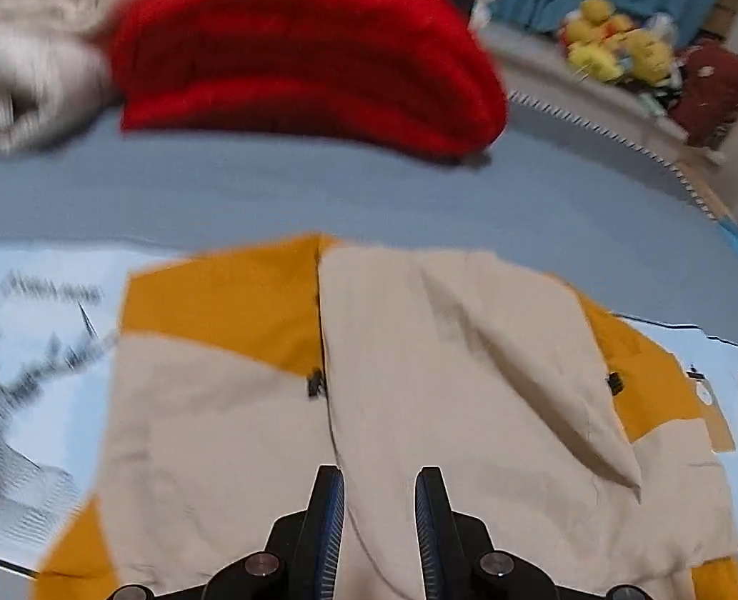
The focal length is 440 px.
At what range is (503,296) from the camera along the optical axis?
15.67 inches

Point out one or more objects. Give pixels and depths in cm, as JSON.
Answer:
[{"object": "grey bed sheet", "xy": [241, 190], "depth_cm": 49.4}, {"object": "folded red garment", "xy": [305, 47], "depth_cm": 49.2}]

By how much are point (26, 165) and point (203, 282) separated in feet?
1.324

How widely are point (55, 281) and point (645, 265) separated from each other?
0.791m

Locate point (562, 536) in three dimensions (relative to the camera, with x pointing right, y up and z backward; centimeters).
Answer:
(14.7, -17.3, -27.3)

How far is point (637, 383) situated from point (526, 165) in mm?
464

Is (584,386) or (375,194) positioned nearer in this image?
(584,386)

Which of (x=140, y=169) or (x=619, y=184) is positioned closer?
(x=140, y=169)

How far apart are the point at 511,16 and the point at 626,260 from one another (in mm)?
1319

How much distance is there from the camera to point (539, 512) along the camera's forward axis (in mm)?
284

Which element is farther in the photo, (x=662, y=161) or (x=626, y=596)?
(x=662, y=161)

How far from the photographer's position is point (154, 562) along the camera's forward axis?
203 mm

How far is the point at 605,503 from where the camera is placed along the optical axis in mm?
299

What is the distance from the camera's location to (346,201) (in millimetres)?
518

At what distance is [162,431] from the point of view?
0.256 metres

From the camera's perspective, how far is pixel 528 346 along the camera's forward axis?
0.362m

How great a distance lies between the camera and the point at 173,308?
1.078ft

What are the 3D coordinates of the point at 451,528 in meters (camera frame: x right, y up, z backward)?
(0.018, -0.050, -0.086)
